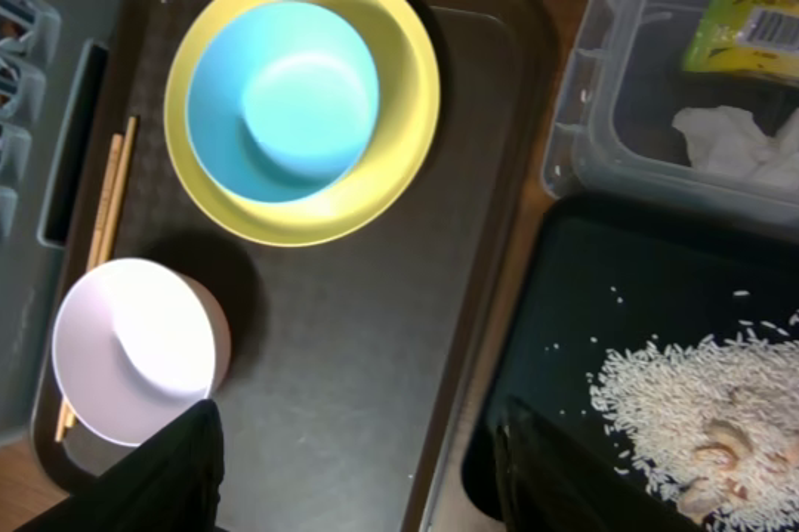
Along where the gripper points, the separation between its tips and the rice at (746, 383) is 5.7 in.
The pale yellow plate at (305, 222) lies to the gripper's left.
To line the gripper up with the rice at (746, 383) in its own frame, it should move 8.7 in to the right and 3.9 in down.
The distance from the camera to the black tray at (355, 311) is 12.6 in.
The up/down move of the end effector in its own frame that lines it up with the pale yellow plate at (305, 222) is 1.5 in down.
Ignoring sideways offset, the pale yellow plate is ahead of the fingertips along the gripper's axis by 9.1 in.
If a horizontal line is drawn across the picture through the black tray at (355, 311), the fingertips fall below it.
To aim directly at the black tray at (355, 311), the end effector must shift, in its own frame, down.
